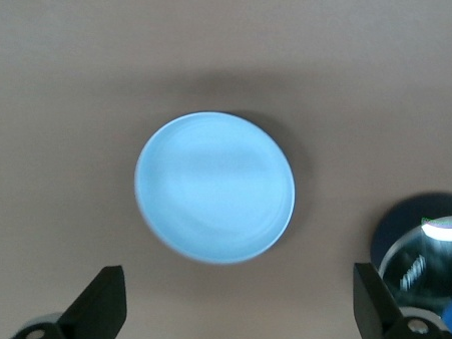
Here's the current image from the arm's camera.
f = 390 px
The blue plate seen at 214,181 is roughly 19.7cm across.
